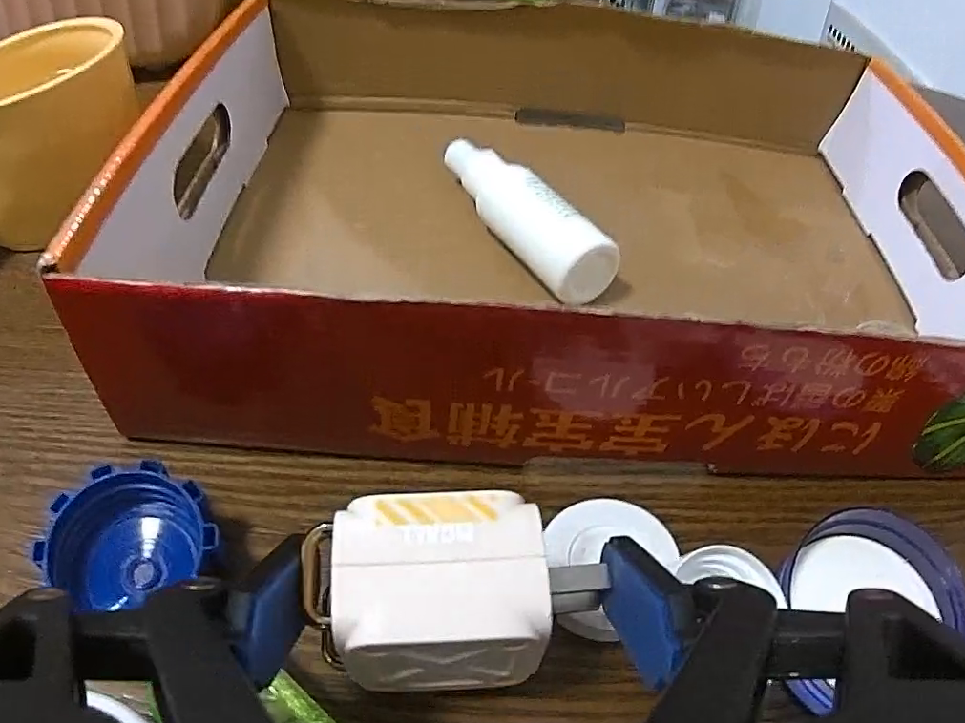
Input: Suppose a calibration error shifted a marker from the white bottle at (534,216) to the blue cap at (126,552). In which direction is the shift, right or left?
Output: left
Input: If a finger tracing straight across the picture must touch the white bottle at (534,216) before the blue cap at (126,552), does it start from the right or left?
Output: right
Input: Sweeping your eyes across from the right edge, would the yellow mug at (28,129) be seen after or before the midpoint?
Output: after
